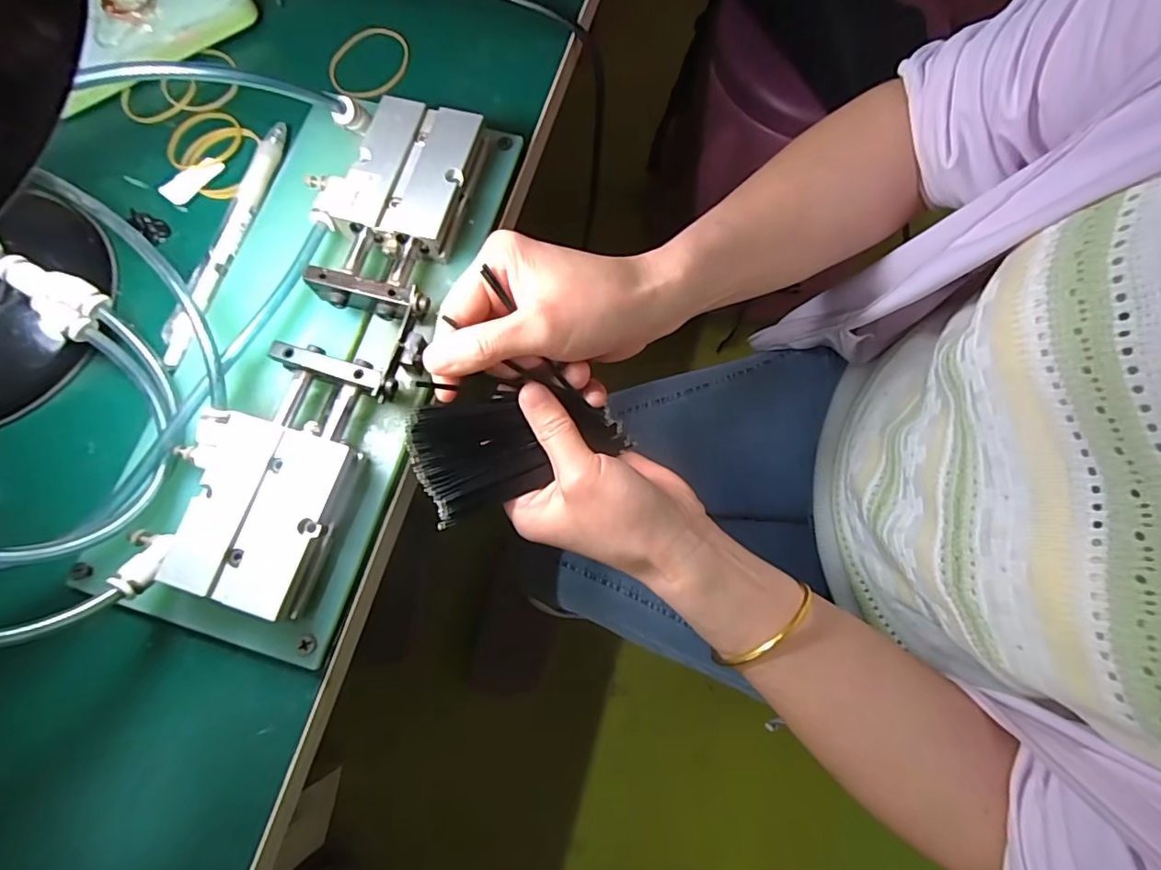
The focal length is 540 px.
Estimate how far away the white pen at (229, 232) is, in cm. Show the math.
Edge pixels: (285, 125), (163, 363)
Real span across the view ≈ 14.0 cm
Span in the image = √((285 − 163)² + (363 − 125)²) = 267 px
Distance = focal length × real span / span in the image = 540 × 14.0 / 267 = 28.3 cm
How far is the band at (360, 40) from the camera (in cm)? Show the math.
Edge pixels: (328, 63), (410, 63)
Real span across the view ≈ 4.8 cm
Span in the image = 410 − 328 = 82 px
Distance = focal length × real span / span in the image = 540 × 4.8 / 82 = 31.6 cm
